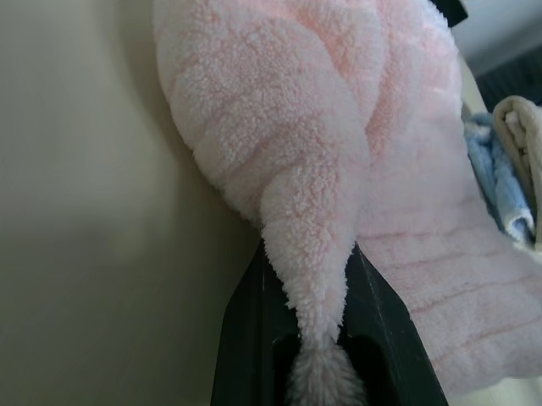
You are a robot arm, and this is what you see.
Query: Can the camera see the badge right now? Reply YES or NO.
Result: NO.
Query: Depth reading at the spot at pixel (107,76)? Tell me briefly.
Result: Around 8.6 centimeters.
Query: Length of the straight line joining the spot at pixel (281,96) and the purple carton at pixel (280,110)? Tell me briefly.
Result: This image doesn't seem to have a purple carton in it.
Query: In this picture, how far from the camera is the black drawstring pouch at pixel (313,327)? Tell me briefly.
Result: I can't see the black drawstring pouch here.
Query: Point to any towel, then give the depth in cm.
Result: (321,169), 6.5 centimeters
